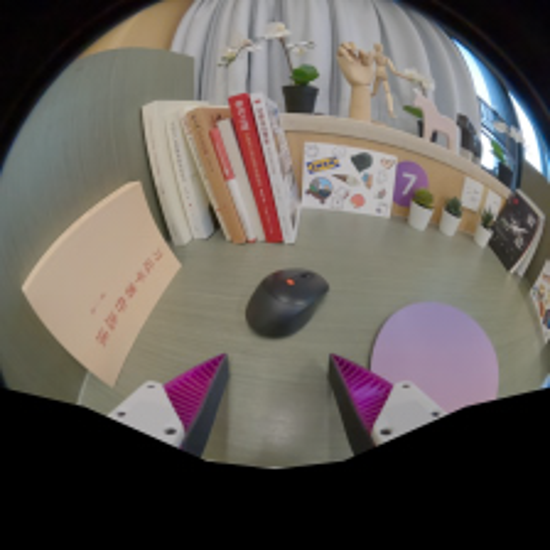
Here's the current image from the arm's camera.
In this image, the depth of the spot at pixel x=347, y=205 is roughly 447 millimetres.
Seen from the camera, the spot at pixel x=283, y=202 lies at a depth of 306 millimetres.
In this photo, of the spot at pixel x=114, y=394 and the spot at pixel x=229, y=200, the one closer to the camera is the spot at pixel x=114, y=394.
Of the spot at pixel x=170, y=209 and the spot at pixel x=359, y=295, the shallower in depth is the spot at pixel x=359, y=295.
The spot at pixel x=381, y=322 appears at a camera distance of 231 millimetres.
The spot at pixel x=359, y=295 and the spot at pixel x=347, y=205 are 263 millimetres apart.
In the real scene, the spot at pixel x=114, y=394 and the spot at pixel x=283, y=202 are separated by 341 millimetres, point to point.
